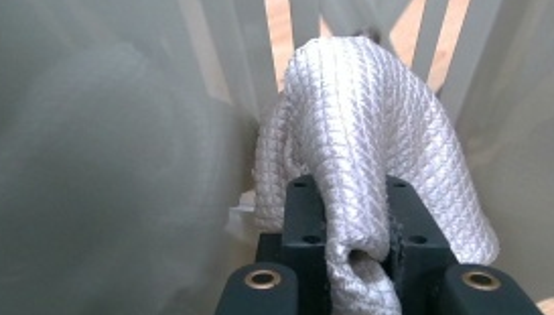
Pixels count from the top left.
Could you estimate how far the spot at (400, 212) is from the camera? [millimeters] 87 millimeters.
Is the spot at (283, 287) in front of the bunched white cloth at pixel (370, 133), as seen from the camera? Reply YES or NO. YES.
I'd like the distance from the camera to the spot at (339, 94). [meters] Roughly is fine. 0.10 meters.
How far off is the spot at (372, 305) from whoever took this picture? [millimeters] 74 millimeters.
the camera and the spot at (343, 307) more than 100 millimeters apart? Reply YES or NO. NO.
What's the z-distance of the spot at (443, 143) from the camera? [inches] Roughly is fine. 6 inches.
